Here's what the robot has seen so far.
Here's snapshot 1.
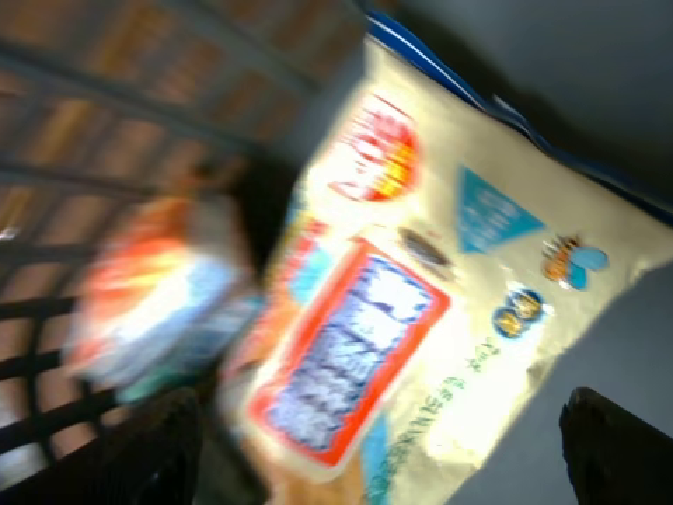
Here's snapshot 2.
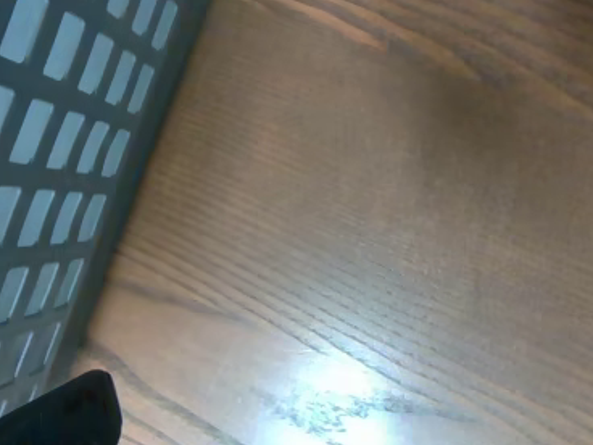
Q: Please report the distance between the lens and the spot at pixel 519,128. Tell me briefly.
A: Roughly 28.3 centimetres from the viewpoint.
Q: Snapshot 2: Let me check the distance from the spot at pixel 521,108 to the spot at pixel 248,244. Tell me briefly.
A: ~17.7 centimetres
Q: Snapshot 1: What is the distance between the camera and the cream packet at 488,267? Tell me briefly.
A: Around 15.1 centimetres.
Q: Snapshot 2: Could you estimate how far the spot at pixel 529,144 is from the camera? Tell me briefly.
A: Estimated at 28.1 centimetres.
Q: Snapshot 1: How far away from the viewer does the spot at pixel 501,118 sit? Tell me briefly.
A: I'd estimate 15.4 centimetres.
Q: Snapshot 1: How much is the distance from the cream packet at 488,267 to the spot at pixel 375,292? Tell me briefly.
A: Roughly 4.2 centimetres.
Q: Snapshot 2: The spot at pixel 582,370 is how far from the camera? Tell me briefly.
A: 26.9 centimetres from the camera.
